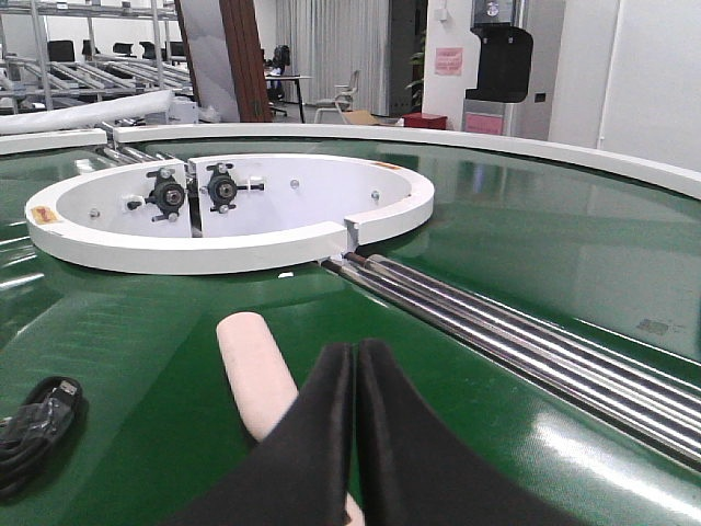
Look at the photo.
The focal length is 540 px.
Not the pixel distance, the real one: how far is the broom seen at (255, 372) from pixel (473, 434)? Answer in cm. 16.1
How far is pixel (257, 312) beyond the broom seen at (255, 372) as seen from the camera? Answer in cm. 20.4
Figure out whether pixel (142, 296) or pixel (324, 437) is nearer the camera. pixel (324, 437)
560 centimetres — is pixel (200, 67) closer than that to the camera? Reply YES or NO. YES
